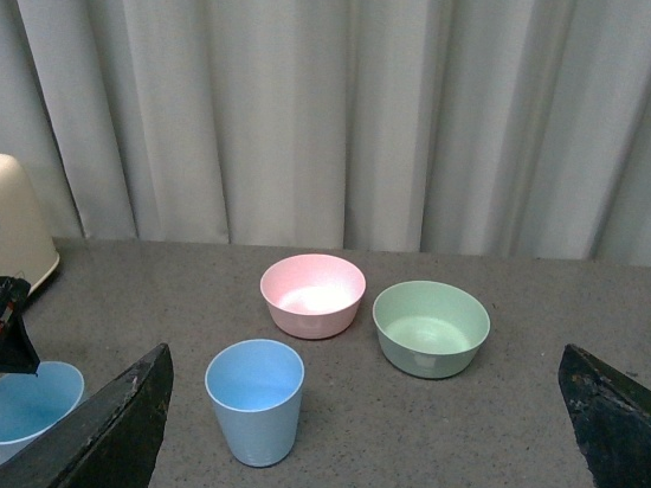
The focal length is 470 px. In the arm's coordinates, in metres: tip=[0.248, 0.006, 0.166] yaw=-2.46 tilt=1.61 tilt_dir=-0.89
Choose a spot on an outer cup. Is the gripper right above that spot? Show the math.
Outer cup: pixel (255, 398)
Spot straight below the gripper: below the image
Error right in the image ≈ -0.070 m
Error up in the image ≈ 0.229 m
Image right, in the arm's axes = (cos(yaw), sin(yaw)) = (cos(-2.46), sin(-2.46)) = (-0.777, -0.630)
Image up, in the arm's axes = (-sin(yaw), cos(yaw)) = (0.630, -0.777)
Move = error right · image right + error up · image up = -0.070 · (-0.777, -0.630) + 0.229 · (0.630, -0.777) = (0.199, -0.134) m
Goal = tip + move = (0.248, 0.006) + (0.199, -0.134) = (0.447, -0.128) m
Distance to move = √(0.199² + (-0.134)²) = 0.240 m
Lined up (within 0.02 m)? 0.240 ≥ 0.02, so no
